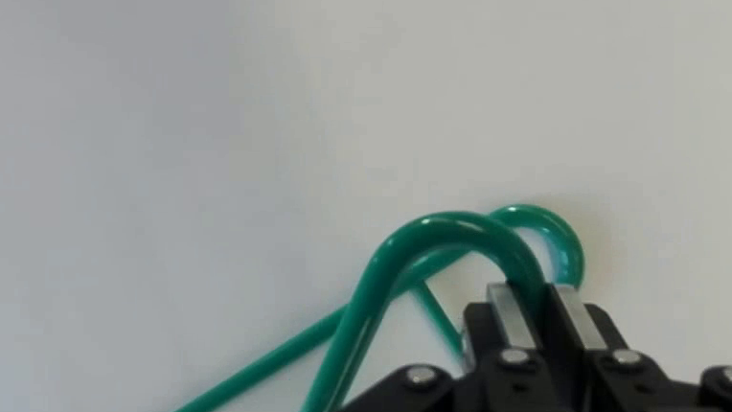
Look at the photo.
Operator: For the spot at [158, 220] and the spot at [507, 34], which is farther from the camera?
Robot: the spot at [158, 220]
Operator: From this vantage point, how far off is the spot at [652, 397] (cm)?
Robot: 11.3 centimeters
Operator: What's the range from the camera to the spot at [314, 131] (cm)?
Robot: 27.7 centimeters
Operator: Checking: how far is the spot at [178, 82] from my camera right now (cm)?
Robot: 29.6 centimeters
